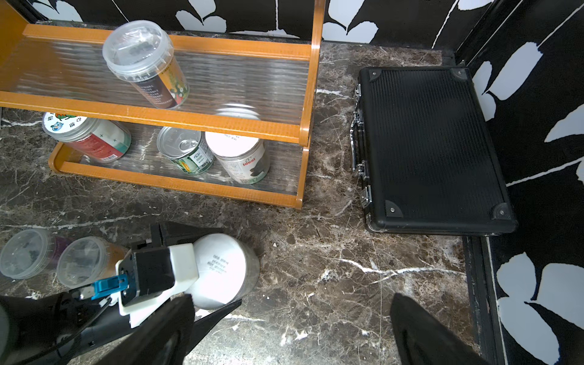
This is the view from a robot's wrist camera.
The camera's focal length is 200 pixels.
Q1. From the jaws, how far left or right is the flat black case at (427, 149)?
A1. Right: 22.6 cm.

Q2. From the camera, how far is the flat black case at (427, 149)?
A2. ~33.8 cm.

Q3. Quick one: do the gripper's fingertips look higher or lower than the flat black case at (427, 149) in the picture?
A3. Lower.

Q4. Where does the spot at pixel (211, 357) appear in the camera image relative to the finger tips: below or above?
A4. Below.

